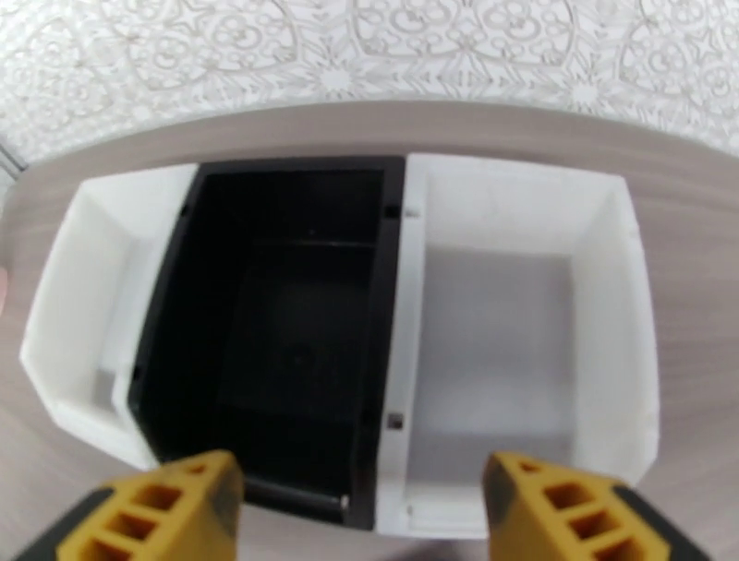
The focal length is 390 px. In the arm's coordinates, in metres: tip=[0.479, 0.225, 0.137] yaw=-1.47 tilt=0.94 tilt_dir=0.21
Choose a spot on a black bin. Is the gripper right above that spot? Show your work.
Black bin: at (277, 323)
Where the gripper would land: (390, 470)
Gap right in the image ~ -0.075 m
Gap up in the image ~ 0.087 m
Image right, in the arm's axes = (cos(yaw), sin(yaw)) = (cos(-1.47), sin(-1.47)) = (0.101, -0.995)
Image up, in the arm's axes = (-sin(yaw), cos(yaw)) = (0.995, 0.101)
Move = gap right * image right + gap up * image up = -0.075 * (0.101, -0.995) + 0.087 * (0.995, 0.101) = (0.079, 0.083) m
Goal = tip + move = (0.479, 0.225) + (0.079, 0.083) = (0.558, 0.308) m
Distance to move = sqrt(0.079**2 + 0.083**2) = 0.115 m
Lined up (within 0.02 m)? 0.115 >= 0.02, so no
